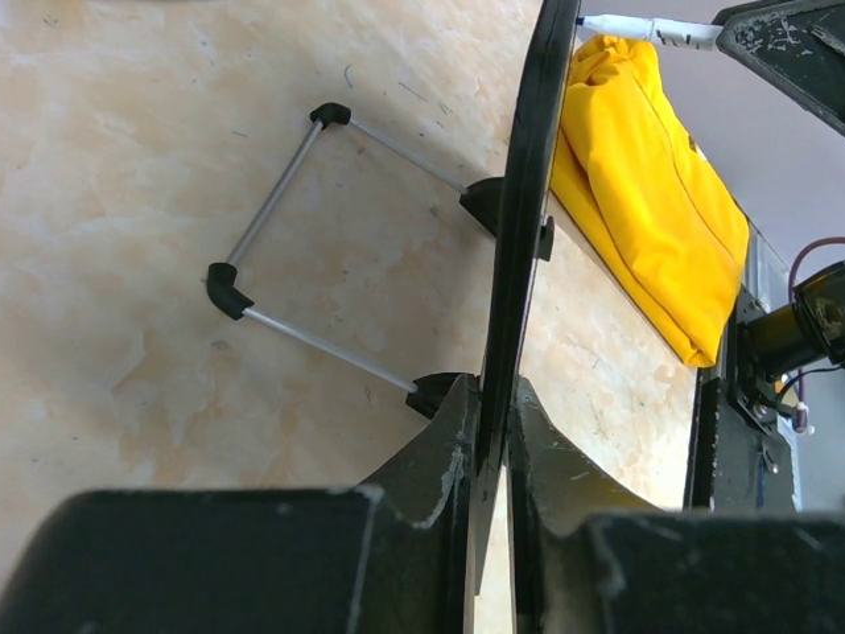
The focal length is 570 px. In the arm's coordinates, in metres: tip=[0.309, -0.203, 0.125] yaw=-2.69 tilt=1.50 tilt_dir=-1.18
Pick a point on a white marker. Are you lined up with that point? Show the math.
White marker: at (663, 32)
Where the gripper would land if lowered straight down: (316, 502)
Error right in the picture ≈ 0.054 m
Error up in the picture ≈ 0.165 m
Picture right, in the arm's axes = (cos(yaw), sin(yaw)) = (cos(-2.69), sin(-2.69)) = (-0.900, -0.436)
Picture up, in the arm's axes = (-sin(yaw), cos(yaw)) = (0.436, -0.900)
Move = error right × picture right + error up × picture up = 0.054 × (-0.900, -0.436) + 0.165 × (0.436, -0.900) = (0.023, -0.172) m
Target = tip + move = (0.309, -0.203) + (0.023, -0.172) = (0.332, -0.375) m
Length of the move = √(0.023² + (-0.172)²) = 0.174 m
Lined up (within 0.02 m)? 0.174 ≥ 0.02, so no
